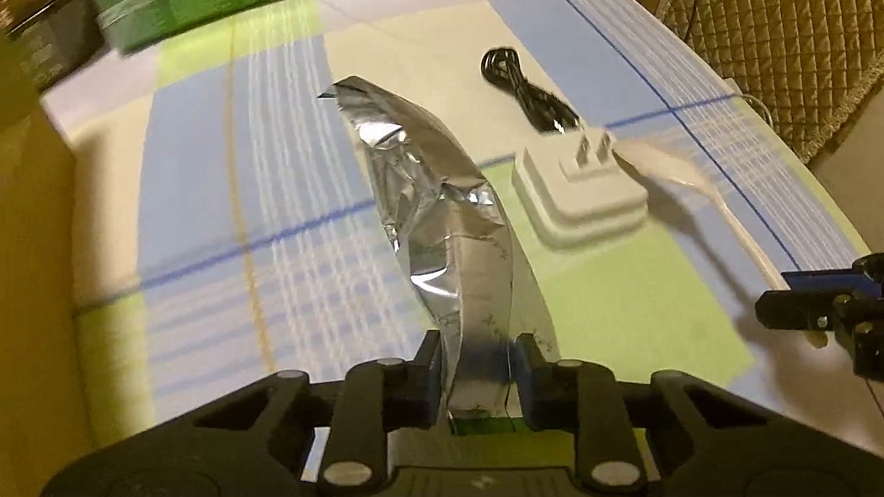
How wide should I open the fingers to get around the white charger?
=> 5.7 cm
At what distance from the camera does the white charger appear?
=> 22.2 cm
